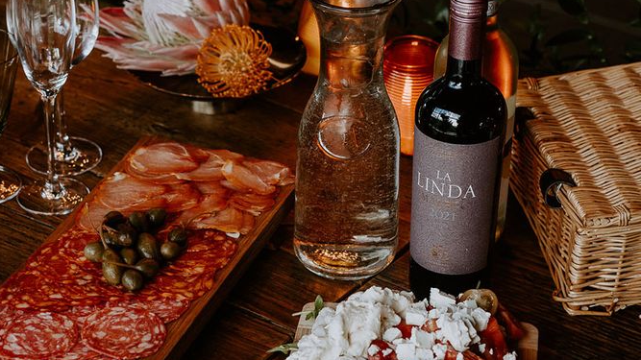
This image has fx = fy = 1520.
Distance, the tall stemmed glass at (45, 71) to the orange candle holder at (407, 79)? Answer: Approximately 0.35m
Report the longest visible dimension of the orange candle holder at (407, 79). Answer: Approximately 0.12m
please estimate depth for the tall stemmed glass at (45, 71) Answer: Approximately 1.43m
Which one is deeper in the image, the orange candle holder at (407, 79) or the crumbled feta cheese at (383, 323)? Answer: The orange candle holder
